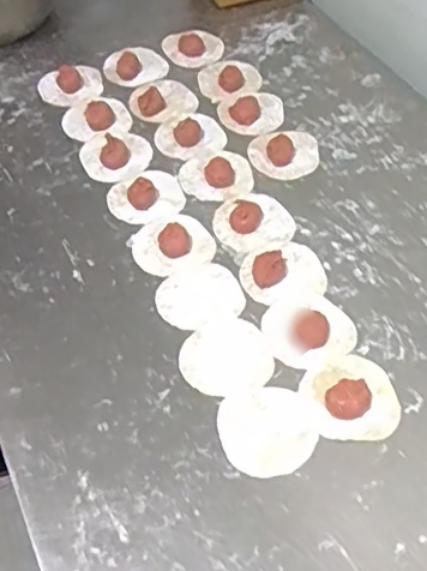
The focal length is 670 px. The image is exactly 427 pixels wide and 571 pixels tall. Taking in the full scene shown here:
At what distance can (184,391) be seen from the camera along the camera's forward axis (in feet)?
1.937

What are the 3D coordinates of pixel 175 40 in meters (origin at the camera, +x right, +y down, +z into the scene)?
(-0.051, -0.330, 0.905)

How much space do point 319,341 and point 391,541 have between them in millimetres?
183

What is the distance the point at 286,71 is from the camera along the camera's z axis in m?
0.879

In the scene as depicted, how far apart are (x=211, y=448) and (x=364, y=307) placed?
206 mm

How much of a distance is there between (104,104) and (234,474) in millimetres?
497

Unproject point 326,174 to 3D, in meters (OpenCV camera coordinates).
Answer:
(0.128, -0.125, 0.760)

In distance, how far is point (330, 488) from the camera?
1.732 feet

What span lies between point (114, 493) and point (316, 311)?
0.248m

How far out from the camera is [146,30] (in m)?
0.959

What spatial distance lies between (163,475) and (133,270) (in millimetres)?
228

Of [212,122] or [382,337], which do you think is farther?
[212,122]

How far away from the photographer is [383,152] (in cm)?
77.8

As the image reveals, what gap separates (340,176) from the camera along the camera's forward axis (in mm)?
758

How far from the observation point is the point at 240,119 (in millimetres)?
814

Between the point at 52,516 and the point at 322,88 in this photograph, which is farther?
the point at 322,88

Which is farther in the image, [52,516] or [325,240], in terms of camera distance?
[325,240]

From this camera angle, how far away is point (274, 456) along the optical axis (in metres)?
0.544

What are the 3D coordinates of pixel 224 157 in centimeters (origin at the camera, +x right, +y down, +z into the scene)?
(1.3, -14.4, 75.7)

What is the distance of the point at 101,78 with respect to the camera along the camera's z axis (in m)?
0.859

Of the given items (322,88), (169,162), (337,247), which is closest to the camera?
(337,247)

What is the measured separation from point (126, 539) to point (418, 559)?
21.8 cm

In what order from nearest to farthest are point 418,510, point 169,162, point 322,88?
point 418,510, point 169,162, point 322,88
